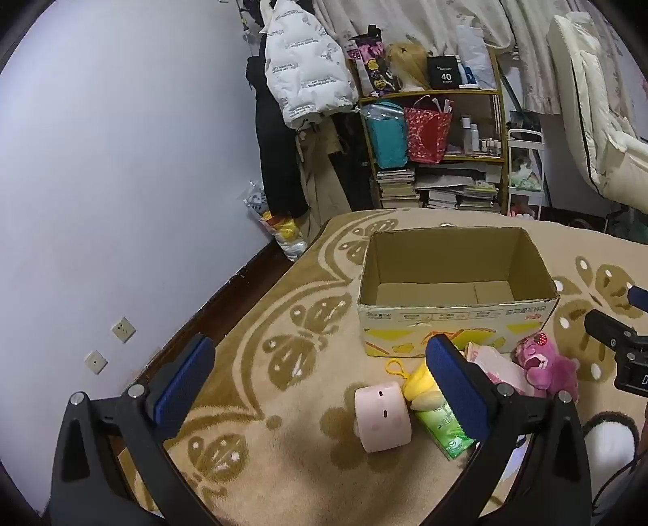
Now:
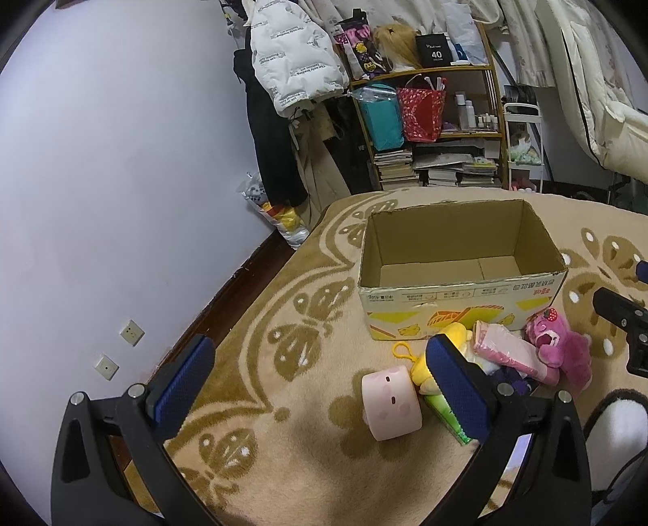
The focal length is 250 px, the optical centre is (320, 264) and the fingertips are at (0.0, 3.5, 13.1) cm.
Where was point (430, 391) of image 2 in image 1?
[421, 407]
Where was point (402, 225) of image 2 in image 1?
[403, 246]
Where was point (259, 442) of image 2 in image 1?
[250, 448]
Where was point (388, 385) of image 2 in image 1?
[380, 399]
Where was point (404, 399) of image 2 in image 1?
[396, 413]
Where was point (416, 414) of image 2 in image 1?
[407, 428]
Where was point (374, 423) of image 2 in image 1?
[365, 435]
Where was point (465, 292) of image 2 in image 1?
[459, 314]
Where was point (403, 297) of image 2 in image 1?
[401, 317]
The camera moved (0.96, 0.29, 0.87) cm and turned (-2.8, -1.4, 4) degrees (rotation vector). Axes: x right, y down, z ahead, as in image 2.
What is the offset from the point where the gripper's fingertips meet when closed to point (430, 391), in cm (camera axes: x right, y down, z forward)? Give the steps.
Same point in image 1: (421, 407)
Lens distortion: too large to triangulate
Depth ≈ 21.2 cm
Right of the camera ≈ 11.2 cm
Down from the camera ≈ 13.0 cm
Offset = (right, down, depth) - fingertips = (11.2, 13.0, 21.2) - (0.0, 3.5, 13.1) = (11.2, 9.5, 8.1) cm
Would closing now pinch that exact spot? no
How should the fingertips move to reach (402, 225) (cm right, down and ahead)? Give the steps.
Same point in image 1: (403, 246)
Lens distortion: small
Without the rotation = (403, 246) rotated by (2.8, 1.4, -4) degrees = (408, 227)
Disparity in x = 408 - 402 = 6 px, too small to triangulate
Depth ≈ 35.1 cm
Right of the camera ≈ 12.1 cm
Down from the camera ≈ -5.7 cm
Offset = (right, down, depth) - fingertips = (12.1, -5.7, 35.1) - (0.0, 3.5, 13.1) = (12.1, -9.2, 22.0) cm
Would closing now pinch that exact spot? no
